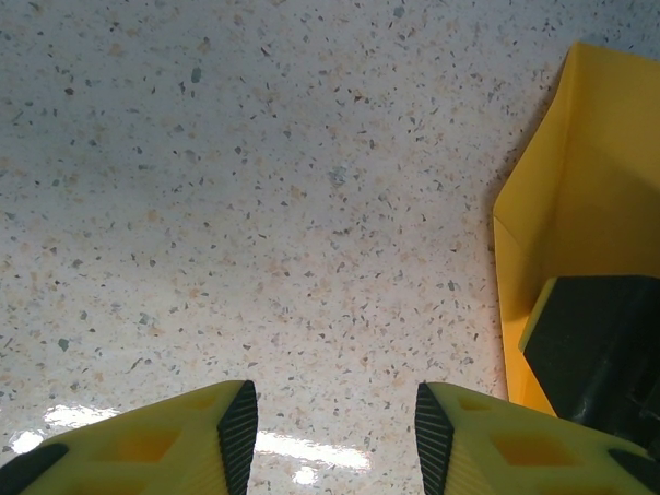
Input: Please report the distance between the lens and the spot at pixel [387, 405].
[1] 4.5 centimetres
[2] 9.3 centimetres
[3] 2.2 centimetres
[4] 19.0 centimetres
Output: [4]
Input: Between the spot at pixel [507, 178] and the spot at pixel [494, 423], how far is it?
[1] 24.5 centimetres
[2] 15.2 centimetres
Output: [2]
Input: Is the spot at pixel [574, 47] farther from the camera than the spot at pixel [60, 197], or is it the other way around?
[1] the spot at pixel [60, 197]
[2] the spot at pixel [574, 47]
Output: [2]
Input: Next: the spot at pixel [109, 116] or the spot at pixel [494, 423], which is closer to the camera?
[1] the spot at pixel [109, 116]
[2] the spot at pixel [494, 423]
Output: [2]
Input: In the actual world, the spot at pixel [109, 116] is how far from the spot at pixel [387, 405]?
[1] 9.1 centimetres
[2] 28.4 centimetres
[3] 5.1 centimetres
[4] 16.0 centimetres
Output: [4]
